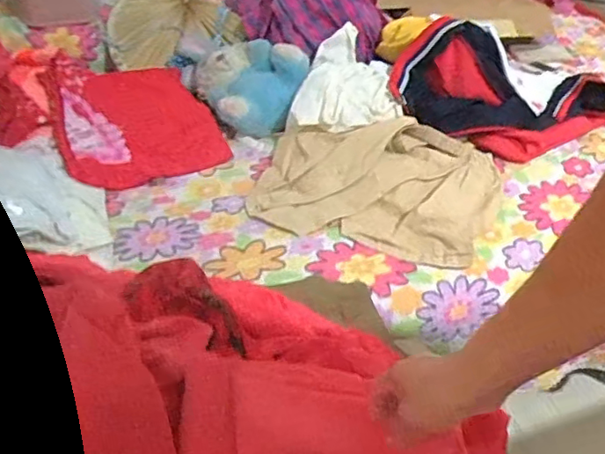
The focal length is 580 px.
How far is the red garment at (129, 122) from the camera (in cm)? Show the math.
Edges: (53, 131), (222, 131)
True span ≈ 30.4 cm
Span in the image = 222 − 53 = 169 px
Depth = focal length × true span / span in the image = 580 × 30.4 / 169 = 104.3 cm
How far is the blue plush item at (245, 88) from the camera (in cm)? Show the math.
Edges: (182, 72), (309, 72)
True span ≈ 24.0 cm
Span in the image = 309 − 182 = 127 px
Depth = focal length × true span / span in the image = 580 × 24.0 / 127 = 109.6 cm
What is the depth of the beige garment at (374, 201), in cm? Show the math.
Edges: (272, 157), (496, 210)
True span ≈ 37.5 cm
Span in the image = √((496 − 272)² + (210 − 157)²) = 230 px
Depth = focal length × true span / span in the image = 580 × 37.5 / 230 = 94.6 cm
